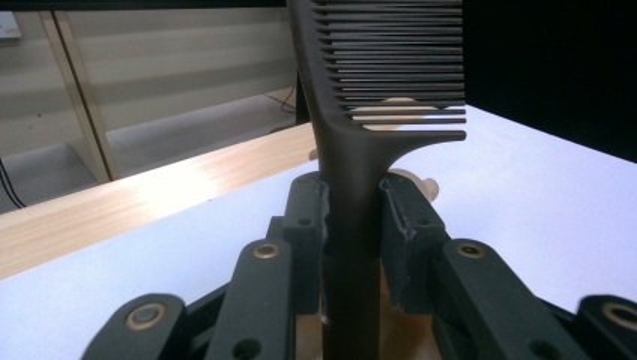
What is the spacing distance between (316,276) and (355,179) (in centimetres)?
2.6

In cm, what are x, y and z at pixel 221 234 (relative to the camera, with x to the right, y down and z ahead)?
(-6.7, 3.7, 22.3)

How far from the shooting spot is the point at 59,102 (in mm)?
1027

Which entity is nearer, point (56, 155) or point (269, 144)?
point (269, 144)

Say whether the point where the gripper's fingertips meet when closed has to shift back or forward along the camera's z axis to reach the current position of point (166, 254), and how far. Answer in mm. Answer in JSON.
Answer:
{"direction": "forward", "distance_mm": 91}

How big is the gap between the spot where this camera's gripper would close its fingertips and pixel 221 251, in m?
0.127

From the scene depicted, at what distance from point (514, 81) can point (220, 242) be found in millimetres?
956

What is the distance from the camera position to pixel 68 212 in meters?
0.259

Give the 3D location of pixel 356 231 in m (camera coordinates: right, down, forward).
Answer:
(0.010, 0.014, 0.086)

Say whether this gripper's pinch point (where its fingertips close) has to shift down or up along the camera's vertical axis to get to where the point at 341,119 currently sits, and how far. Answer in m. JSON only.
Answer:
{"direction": "up", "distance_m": 0.023}

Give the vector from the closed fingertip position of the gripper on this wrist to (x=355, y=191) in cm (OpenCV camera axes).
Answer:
(0.0, -0.5, -3.0)

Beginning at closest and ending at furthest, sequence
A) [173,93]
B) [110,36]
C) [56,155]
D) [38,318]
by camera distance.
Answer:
[38,318] → [110,36] → [173,93] → [56,155]

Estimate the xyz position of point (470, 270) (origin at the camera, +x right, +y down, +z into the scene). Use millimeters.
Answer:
(29, 18, 63)

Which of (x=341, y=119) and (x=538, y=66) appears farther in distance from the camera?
(x=538, y=66)

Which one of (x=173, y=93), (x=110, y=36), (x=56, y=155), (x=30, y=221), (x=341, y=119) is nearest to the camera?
(x=341, y=119)

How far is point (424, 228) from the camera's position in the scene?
2.73 inches

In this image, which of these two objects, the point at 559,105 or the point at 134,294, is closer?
the point at 134,294

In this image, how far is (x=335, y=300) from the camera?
0.290ft

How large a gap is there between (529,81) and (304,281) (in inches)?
39.66

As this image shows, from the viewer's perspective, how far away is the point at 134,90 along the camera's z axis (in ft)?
3.859

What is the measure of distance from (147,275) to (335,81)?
6.77 inches

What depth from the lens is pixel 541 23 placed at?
804mm

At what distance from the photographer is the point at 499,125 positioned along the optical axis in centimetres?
42.4

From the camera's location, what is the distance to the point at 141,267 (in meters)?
0.195

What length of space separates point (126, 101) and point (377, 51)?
133.0 cm

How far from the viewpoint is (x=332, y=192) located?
0.278 feet
